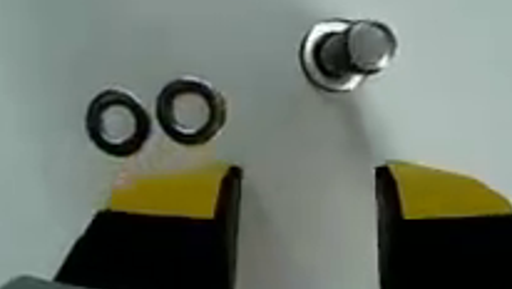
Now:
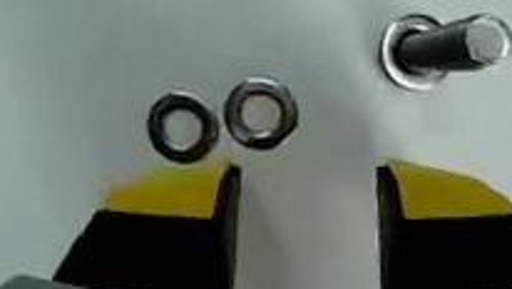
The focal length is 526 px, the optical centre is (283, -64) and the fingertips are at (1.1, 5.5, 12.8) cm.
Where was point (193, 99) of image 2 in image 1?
[128, 96]
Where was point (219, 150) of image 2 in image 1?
[152, 145]
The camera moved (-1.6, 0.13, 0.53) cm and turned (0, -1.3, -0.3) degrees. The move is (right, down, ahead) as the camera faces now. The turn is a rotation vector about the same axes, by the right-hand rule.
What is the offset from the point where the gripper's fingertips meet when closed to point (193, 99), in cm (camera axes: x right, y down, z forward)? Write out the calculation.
Same point in image 1: (128, 96)
Lens distortion: too large to triangulate
Depth by eye ≈ 13.8 cm
Right of the camera ≈ -2.5 cm
Down from the camera ≈ 4.5 cm
Offset = (right, down, depth) - fingertips = (-2.5, 4.5, 13.8) - (1.1, 5.5, 12.8) = (-3.6, -1.0, 1.0) cm
Between the fingers? maybe
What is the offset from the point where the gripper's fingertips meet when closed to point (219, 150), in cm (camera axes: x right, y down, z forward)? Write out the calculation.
Same point in image 1: (152, 145)
Lens distortion: too large to triangulate
Depth by eye ≈ 13.5 cm
Right of the camera ≈ -1.8 cm
Down from the camera ≈ 5.9 cm
Offset = (right, down, depth) - fingertips = (-1.8, 5.9, 13.5) - (1.1, 5.5, 12.8) = (-2.9, 0.4, 0.7) cm
Between the fingers? maybe
